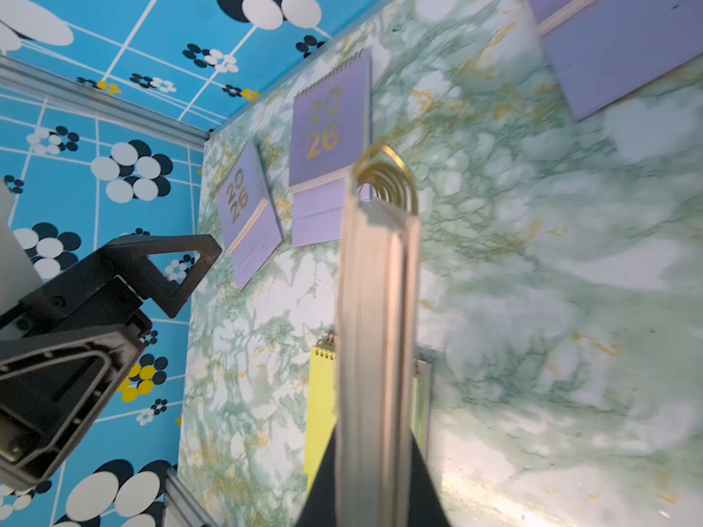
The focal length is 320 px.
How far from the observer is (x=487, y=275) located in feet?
0.852

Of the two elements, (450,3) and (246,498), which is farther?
(246,498)

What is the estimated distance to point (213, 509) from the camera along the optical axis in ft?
1.822

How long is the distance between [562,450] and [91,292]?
0.333m

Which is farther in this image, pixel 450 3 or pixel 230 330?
pixel 230 330

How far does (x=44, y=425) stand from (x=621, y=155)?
356mm

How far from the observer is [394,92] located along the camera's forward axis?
0.342 meters

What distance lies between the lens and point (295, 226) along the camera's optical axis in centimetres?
43.6

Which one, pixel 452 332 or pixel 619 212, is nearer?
pixel 619 212

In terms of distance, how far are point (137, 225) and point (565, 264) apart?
80.1 cm

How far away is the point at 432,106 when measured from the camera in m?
0.309

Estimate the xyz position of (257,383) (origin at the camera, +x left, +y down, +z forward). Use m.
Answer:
(0.138, 0.166, 0.484)

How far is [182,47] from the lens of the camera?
1.698 feet

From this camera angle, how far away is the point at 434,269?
29.4 centimetres

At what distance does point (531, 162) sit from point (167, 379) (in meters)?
0.823

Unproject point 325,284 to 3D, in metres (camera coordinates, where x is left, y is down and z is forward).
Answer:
(0.031, 0.024, 0.394)

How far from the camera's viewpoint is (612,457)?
19.7 centimetres
